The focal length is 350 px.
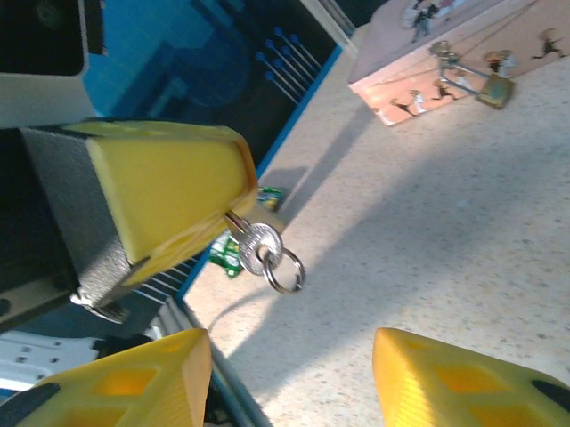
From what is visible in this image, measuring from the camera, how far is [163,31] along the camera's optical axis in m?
0.66

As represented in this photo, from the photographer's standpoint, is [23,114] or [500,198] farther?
[500,198]

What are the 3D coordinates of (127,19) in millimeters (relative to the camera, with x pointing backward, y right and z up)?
(-622, -286, 357)

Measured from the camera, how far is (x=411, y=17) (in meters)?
0.43

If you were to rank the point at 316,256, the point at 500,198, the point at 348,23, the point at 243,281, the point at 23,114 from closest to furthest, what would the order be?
the point at 23,114 → the point at 500,198 → the point at 316,256 → the point at 243,281 → the point at 348,23

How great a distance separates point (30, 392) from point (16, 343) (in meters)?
0.39

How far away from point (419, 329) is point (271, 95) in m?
0.64

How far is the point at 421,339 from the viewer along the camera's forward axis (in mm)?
82

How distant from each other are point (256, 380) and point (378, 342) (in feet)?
1.19

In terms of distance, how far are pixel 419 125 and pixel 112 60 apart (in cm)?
54.0

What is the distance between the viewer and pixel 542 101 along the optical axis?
328 mm

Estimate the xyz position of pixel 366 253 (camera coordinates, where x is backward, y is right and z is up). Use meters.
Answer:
(-0.390, 0.090, -0.041)

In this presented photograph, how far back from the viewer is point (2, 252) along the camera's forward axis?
0.364 ft

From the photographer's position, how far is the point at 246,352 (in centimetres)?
44.9

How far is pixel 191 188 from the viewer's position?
0.09 meters

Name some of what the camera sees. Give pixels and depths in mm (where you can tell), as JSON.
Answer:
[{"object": "thin ring", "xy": [285, 270]}, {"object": "brass padlock", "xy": [495, 88], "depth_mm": 357}, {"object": "small silver key", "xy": [256, 245], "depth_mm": 99}]

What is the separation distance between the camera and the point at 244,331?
0.48 metres

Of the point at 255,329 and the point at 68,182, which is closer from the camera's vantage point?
the point at 68,182
